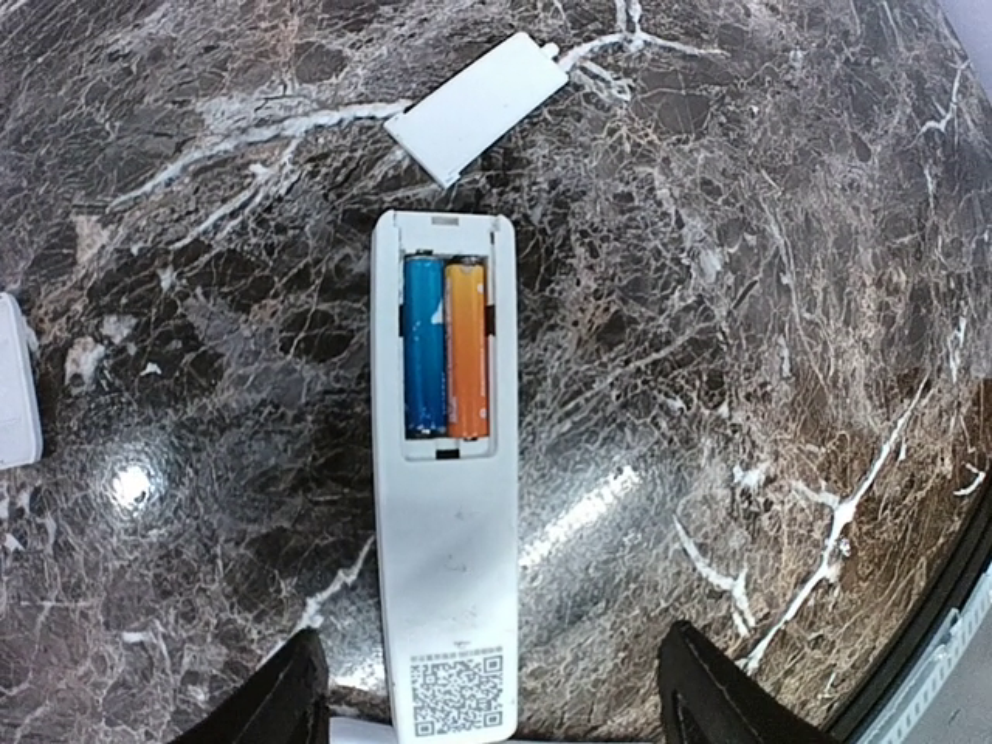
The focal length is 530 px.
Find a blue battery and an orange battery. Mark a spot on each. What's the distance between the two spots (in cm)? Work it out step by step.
Blue battery: pixel (425, 371), depth ≈ 12.7 cm
Orange battery: pixel (462, 275), depth ≈ 12.9 cm
Offset across the image ≈ 2.5 cm
Depth offset = 12.9 - 12.7 = 0.2 cm
Straight-line distance = sqrt(offset across the image^2 + depth offset^2) = sqrt(2.5^2 + 0.2^2) = 2.5 cm
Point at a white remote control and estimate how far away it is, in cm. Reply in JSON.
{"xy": [19, 402], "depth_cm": 11.0}
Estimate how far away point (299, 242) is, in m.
0.137
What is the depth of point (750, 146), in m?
0.180
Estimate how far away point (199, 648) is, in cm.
12.8
